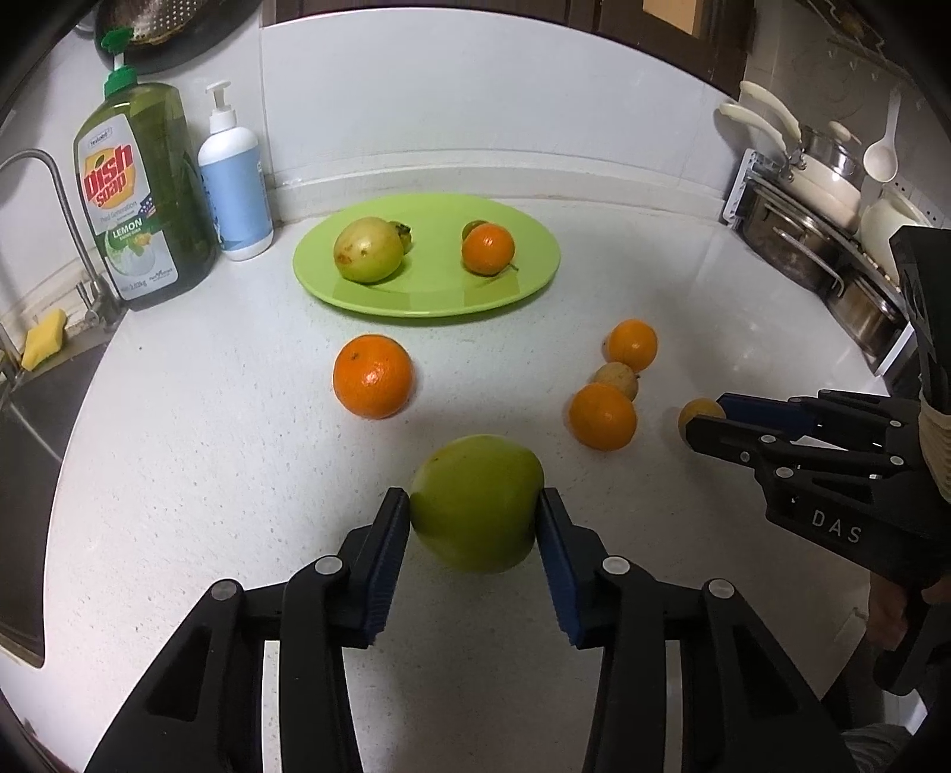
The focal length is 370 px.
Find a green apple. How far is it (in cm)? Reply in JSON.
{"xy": [477, 503], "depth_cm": 10.1}
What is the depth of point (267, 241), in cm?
29.9
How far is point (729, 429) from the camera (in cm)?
13.2
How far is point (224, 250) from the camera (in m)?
0.276
